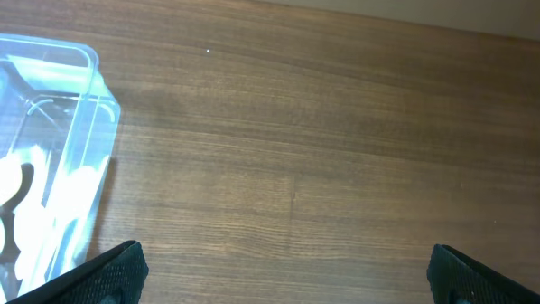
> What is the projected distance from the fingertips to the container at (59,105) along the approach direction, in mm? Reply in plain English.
The axial distance from the jaws to the container at (59,105) is 280 millimetres.
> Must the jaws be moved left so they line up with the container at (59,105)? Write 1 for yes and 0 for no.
1
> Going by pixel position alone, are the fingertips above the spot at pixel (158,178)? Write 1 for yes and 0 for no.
0.
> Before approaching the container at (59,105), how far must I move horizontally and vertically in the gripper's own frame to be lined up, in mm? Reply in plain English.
The in-plane displacement from the gripper axis to the container at (59,105) amounts to 287 millimetres to the left and 30 millimetres down.
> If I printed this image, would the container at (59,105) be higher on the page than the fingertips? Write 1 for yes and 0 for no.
1.
